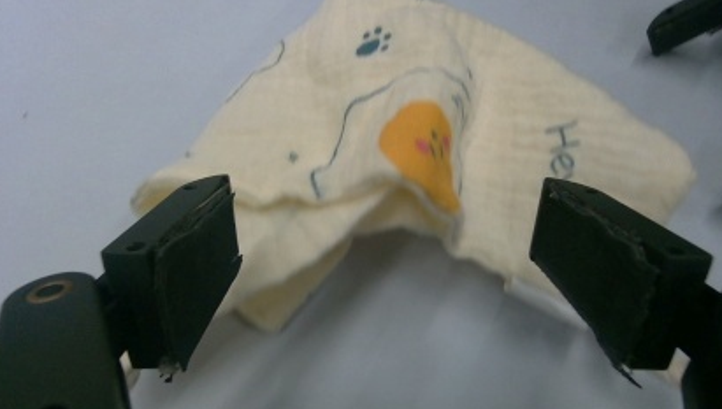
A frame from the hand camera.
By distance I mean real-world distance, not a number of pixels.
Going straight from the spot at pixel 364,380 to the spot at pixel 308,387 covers 2.0 centimeters.
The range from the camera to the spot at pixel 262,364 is 13.6 centimeters.
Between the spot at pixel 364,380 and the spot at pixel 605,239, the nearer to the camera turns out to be the spot at pixel 605,239.
